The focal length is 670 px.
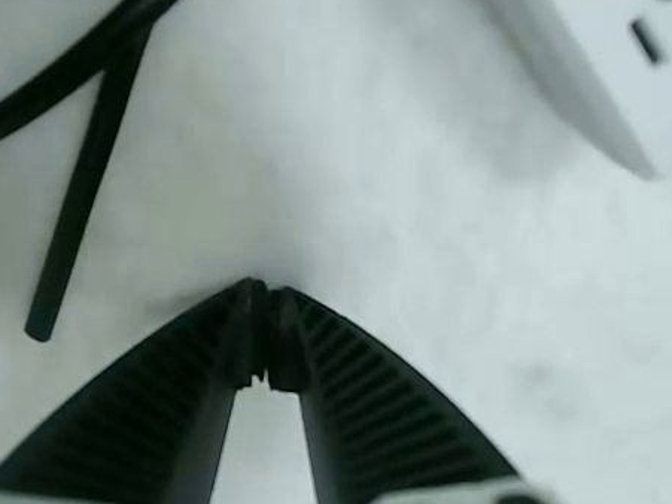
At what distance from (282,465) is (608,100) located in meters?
0.096

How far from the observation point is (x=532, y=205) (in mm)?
125

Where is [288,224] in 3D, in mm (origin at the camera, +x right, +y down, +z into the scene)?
(-9, -5, 123)

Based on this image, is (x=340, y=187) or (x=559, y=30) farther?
(x=340, y=187)

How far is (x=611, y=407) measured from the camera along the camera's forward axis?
14.5cm

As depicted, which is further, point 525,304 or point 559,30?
point 525,304

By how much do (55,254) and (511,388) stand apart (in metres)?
0.092

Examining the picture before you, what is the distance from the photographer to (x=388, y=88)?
114 mm

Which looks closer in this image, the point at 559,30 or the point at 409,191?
the point at 559,30

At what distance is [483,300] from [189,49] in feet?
0.233

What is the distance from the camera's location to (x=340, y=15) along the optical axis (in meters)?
0.108

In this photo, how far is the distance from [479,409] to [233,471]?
5.3 cm

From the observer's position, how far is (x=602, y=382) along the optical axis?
142mm

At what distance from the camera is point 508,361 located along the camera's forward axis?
0.138 meters

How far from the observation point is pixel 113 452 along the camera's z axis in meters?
0.086

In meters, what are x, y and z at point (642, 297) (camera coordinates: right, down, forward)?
(0.058, 0.008, 0.134)

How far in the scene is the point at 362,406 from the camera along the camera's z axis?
96 millimetres

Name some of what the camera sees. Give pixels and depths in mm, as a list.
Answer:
- white outlet [651, 5]: 88 mm
